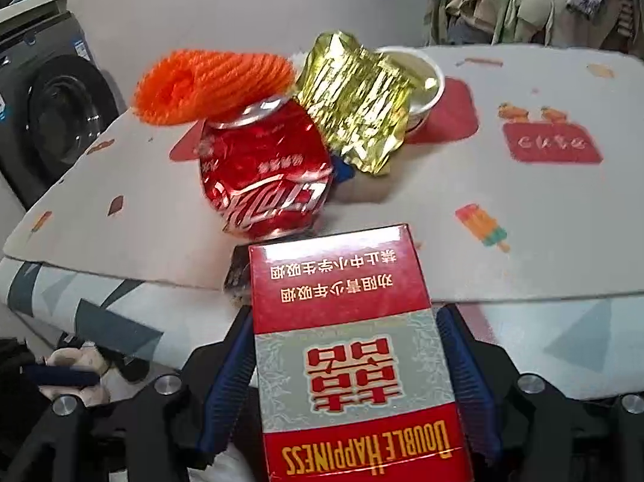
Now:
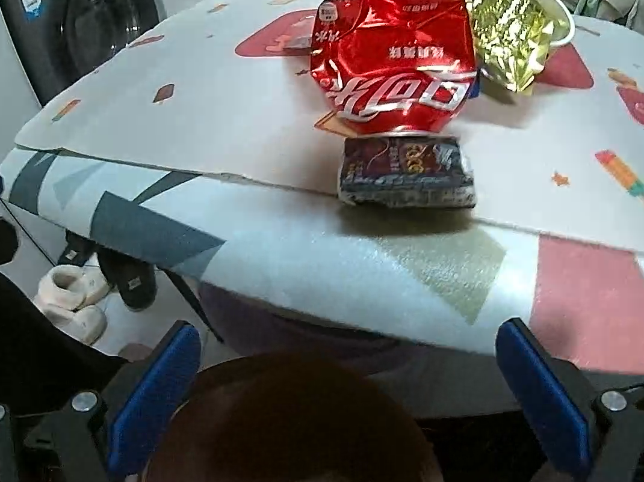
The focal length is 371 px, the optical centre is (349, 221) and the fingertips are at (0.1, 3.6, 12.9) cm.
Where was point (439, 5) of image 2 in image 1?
[287, 124]
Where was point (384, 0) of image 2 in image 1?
[243, 134]
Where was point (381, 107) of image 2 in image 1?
[254, 218]
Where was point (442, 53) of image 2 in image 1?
[301, 159]
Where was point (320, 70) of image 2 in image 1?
[211, 193]
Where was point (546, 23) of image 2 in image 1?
[409, 93]
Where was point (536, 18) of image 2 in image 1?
[400, 90]
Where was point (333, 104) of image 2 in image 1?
[224, 218]
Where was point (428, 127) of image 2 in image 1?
[296, 225]
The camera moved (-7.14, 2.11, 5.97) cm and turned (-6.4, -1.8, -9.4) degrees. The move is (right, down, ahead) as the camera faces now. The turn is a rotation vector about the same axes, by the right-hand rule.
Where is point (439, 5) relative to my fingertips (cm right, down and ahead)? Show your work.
Same point in image 1: (287, 124)
Lens distortion: too large to triangulate
Estimated depth ≈ 17.4 cm
Right of the camera ≈ 4.9 cm
Down from the camera ≈ -11.8 cm
Offset = (right, down, depth) - fingertips = (4.9, -11.8, 17.4) - (0.1, 3.6, 12.9) = (4.8, -15.4, 4.5) cm
Between the fingers? no
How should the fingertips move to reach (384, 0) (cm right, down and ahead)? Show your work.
Same point in image 1: (243, 134)
Lens distortion: too large to triangulate
Estimated depth ≈ 16.6 cm
Right of the camera ≈ 1.8 cm
Down from the camera ≈ -11.4 cm
Offset = (right, down, depth) - fingertips = (1.8, -11.4, 16.6) - (0.1, 3.6, 12.9) = (1.7, -15.0, 3.7) cm
Between the fingers? no
